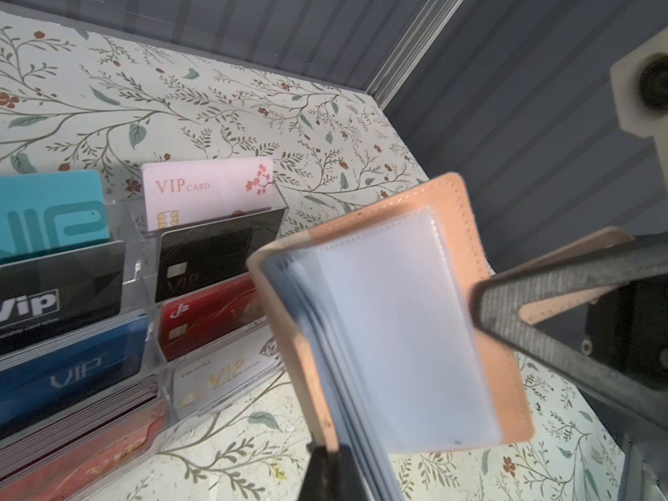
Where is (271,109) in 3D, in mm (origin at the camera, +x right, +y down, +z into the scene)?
(-85, -176, 483)

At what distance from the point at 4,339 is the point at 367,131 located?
0.558 metres

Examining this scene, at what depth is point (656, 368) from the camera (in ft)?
0.400

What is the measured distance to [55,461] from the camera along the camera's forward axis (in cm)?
14.5

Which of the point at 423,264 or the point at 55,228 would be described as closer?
the point at 423,264

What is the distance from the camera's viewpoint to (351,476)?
0.256 ft

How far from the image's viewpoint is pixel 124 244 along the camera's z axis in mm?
164

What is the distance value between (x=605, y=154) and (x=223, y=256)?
1.900ft

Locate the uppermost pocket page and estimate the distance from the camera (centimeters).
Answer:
[403, 331], 12.7 centimeters

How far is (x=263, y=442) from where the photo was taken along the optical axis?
24.5 cm

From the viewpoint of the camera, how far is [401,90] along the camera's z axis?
744mm

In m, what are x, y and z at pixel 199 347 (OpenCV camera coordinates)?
(-0.088, 0.060, 0.229)

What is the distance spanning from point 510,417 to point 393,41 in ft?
2.303

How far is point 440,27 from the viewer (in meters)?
0.667

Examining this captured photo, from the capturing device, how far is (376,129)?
0.640 metres

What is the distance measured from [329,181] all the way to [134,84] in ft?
0.776

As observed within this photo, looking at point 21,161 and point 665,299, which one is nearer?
point 665,299

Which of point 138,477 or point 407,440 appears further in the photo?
point 138,477
